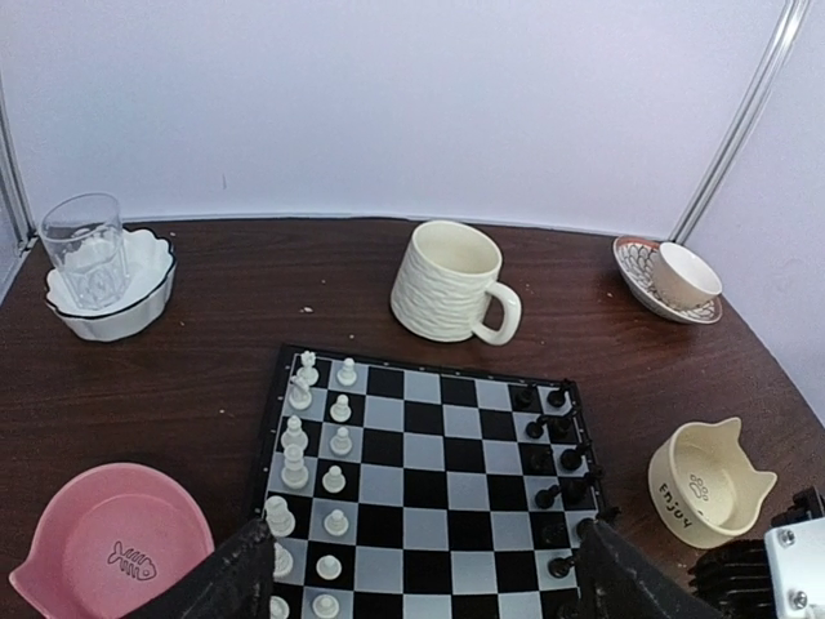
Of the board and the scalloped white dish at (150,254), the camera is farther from the scalloped white dish.
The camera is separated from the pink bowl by 22 cm.
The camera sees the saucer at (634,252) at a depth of 65 cm.
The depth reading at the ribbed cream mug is 39 cm.
